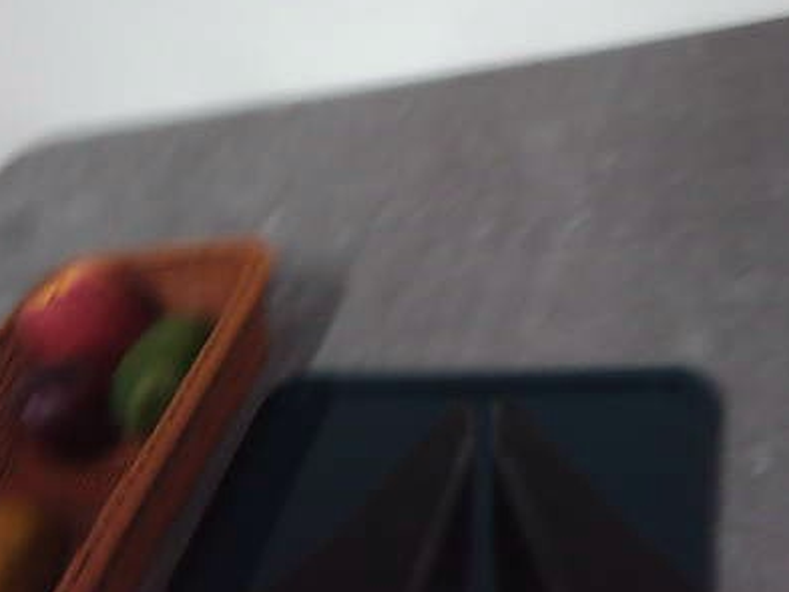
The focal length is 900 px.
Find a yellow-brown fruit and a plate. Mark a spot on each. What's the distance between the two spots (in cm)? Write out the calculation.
Yellow-brown fruit: pixel (165, 372), depth ≈ 51.8 cm
Plate: pixel (625, 438), depth ≈ 44.5 cm
Offset in the image plane ≈ 25.1 cm
Depth offset = 51.8 - 44.5 = 7.3 cm
Total distance = √(offset in the image plane² + depth offset²) = √(25.1² + 7.3²) = 26.1 cm
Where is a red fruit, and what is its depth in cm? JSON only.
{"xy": [83, 312], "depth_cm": 57.0}
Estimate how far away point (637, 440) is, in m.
0.442
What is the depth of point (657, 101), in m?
0.673
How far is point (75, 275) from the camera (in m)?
0.588
